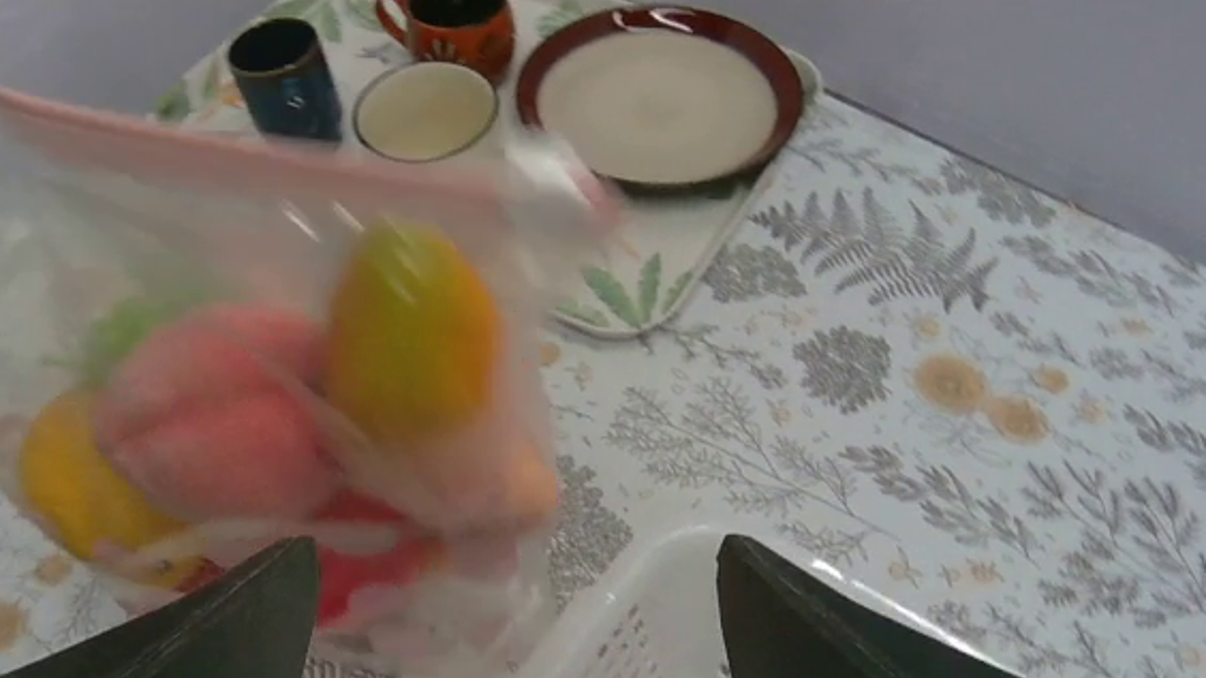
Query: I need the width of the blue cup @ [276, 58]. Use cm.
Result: I'd estimate 6.0 centimeters.
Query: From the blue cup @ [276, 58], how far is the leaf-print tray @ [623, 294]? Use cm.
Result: Looks like 29.3 centimeters.
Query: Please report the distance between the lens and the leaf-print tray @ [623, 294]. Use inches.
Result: Close to 20.9 inches.
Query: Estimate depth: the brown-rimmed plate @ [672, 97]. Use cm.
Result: I'd say 61.0 centimeters.
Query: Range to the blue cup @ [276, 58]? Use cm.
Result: The camera is 57.6 centimeters from the blue cup @ [276, 58].
